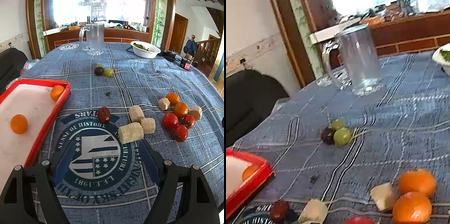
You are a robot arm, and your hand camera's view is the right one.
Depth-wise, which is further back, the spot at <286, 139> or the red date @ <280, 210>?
The spot at <286, 139>
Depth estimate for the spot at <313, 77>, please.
Around 187.4 centimeters
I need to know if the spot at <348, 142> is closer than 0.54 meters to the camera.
Yep
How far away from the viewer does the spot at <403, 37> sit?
Around 122.4 centimeters
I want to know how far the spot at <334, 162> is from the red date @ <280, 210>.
Around 10.8 centimeters
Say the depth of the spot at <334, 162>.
Around 36.5 centimeters
